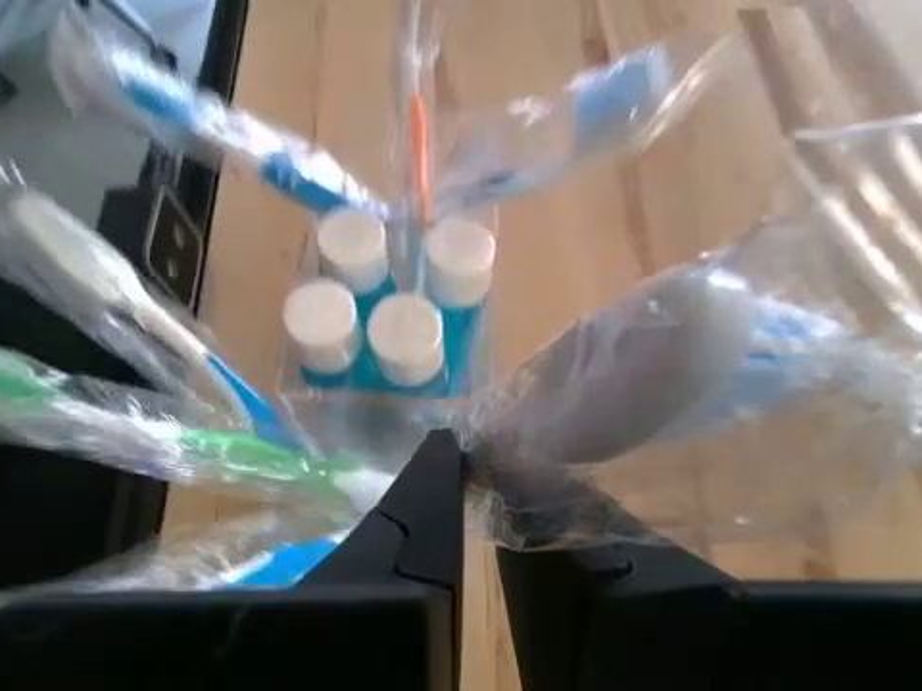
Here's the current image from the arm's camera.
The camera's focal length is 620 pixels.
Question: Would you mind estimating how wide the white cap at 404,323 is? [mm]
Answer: 21 mm

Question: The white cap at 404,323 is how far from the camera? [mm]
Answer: 185 mm

